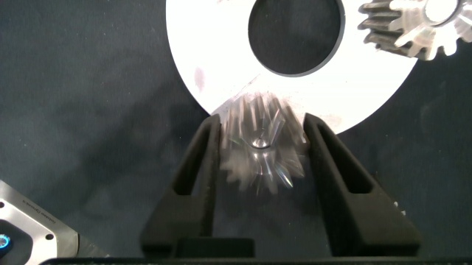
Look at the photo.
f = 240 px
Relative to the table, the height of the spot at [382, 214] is 90 millimetres.
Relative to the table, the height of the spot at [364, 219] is 92 millimetres.
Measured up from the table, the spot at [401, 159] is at 0 millimetres.
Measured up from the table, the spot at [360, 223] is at 93 millimetres.
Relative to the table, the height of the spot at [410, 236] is 97 millimetres.
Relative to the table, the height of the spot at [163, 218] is 93 millimetres.
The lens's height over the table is 143 millimetres.
